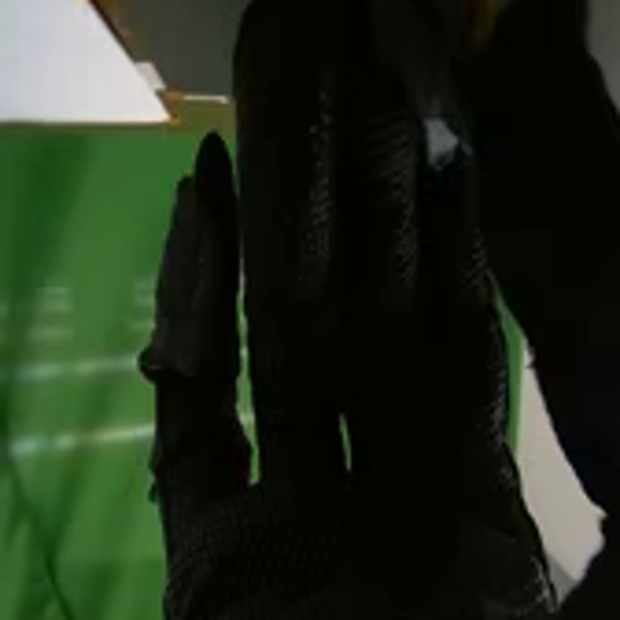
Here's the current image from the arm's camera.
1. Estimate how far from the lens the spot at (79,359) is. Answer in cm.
115.2 centimeters.
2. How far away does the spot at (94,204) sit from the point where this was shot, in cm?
113.0 centimeters.
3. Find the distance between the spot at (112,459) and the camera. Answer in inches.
47.0 inches.
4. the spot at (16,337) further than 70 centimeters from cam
Yes.
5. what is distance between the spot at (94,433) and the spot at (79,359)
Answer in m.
0.119 meters.
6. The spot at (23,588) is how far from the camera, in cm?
115.9 centimeters.
